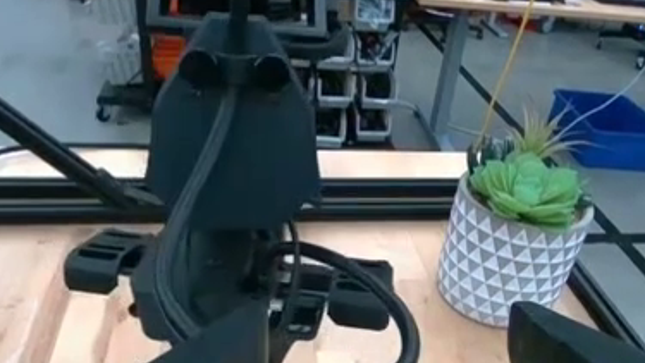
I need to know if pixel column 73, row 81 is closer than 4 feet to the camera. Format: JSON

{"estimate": false}

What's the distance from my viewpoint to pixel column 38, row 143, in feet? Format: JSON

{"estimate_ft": 1.9}

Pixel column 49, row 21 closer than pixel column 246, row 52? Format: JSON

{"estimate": false}

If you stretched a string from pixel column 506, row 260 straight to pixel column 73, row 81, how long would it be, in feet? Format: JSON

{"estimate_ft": 10.4}

